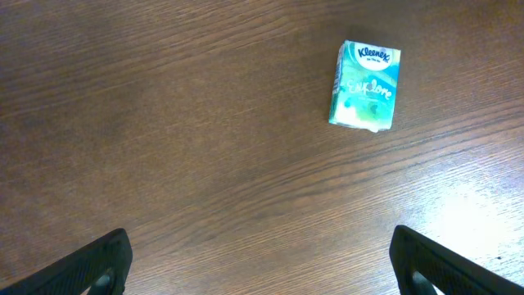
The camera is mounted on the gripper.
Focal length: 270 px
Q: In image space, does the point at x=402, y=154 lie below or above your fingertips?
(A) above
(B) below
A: (A)
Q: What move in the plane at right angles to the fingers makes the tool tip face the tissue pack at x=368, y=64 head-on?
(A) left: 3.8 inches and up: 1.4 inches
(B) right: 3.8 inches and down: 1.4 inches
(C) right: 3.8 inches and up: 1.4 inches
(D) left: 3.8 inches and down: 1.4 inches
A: (C)
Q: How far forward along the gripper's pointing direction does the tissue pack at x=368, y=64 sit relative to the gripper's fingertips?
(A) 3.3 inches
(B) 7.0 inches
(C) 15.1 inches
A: (B)
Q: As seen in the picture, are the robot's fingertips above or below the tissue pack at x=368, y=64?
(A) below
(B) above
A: (A)
